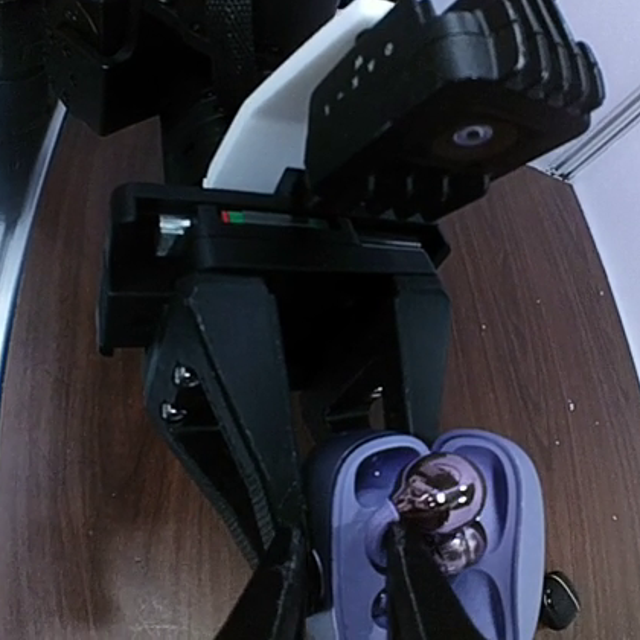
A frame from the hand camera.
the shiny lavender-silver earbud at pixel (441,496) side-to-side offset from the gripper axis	right by 0.7 inches
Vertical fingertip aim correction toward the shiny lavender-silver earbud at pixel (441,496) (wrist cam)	up
